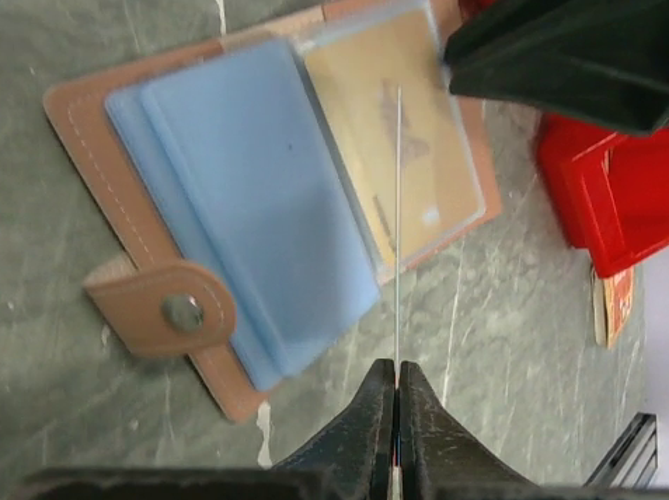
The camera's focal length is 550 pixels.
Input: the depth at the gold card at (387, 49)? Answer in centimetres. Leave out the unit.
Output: 20.0
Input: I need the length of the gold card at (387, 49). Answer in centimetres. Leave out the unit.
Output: 9.2
